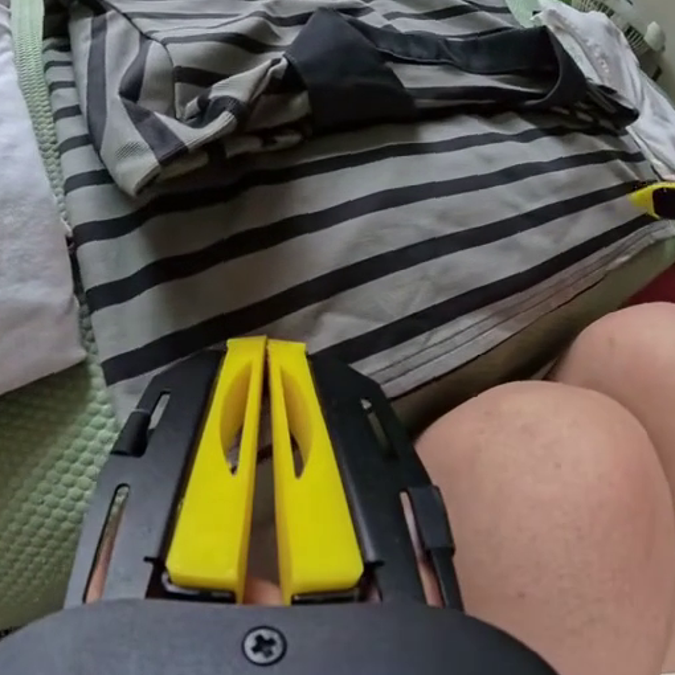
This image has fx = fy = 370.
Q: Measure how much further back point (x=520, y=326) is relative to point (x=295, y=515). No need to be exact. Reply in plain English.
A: Close to 138 millimetres.
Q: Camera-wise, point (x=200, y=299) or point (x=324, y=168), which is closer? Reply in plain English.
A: Point (x=200, y=299) is nearer.
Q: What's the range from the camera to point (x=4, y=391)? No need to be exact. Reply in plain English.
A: Estimated at 106 millimetres.
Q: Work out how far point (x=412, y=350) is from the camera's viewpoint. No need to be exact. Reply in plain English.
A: Its depth is about 177 millimetres.
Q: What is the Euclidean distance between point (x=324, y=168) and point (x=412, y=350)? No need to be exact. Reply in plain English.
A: Straight line: 105 millimetres.
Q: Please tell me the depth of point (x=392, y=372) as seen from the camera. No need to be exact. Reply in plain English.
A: I'd say 172 millimetres.
